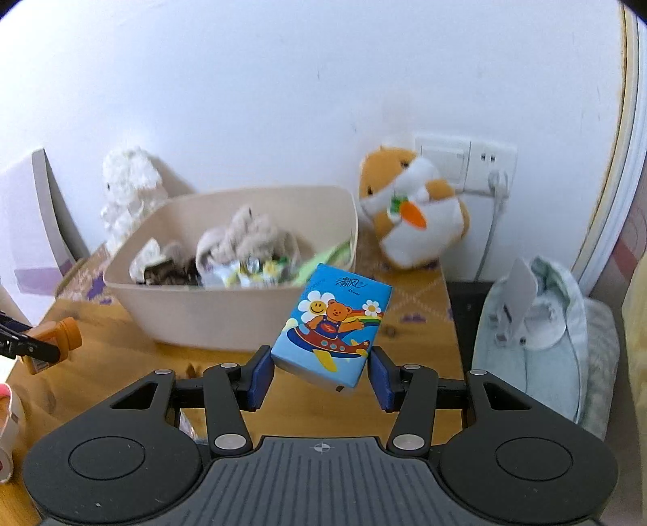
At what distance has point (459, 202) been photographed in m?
0.368

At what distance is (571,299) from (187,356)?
20.59 inches

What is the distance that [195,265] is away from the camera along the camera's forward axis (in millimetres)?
333

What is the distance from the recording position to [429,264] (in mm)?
430

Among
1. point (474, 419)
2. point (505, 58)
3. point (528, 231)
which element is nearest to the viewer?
point (474, 419)

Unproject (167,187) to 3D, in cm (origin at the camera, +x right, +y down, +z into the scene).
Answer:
(-28.3, -18.1, 48.6)

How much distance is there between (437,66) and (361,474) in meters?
0.446

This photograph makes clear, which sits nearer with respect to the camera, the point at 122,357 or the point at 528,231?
the point at 122,357

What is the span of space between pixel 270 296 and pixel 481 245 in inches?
15.48

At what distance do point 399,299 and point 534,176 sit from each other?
12.38 inches

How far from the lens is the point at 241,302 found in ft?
0.856

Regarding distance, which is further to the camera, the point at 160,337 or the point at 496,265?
the point at 496,265

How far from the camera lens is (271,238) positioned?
33.8 cm

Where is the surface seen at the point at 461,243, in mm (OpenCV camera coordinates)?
(236, -70, 470)

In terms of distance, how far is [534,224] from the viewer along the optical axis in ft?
1.431

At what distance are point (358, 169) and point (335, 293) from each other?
34.6 cm

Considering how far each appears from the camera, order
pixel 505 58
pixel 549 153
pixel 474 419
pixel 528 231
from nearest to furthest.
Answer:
pixel 474 419, pixel 505 58, pixel 549 153, pixel 528 231

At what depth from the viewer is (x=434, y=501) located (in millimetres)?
40

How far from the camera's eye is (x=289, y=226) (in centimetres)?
42.8

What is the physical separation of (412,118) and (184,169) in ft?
1.244

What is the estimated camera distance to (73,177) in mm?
475

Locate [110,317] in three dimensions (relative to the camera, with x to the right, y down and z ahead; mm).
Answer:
(-341, 52, 402)

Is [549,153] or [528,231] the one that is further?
[528,231]
